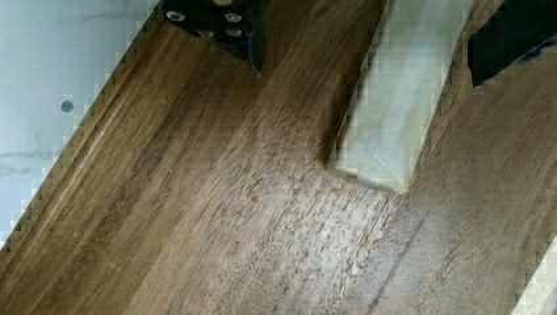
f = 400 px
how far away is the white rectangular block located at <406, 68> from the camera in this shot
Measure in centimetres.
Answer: about 17.4 cm
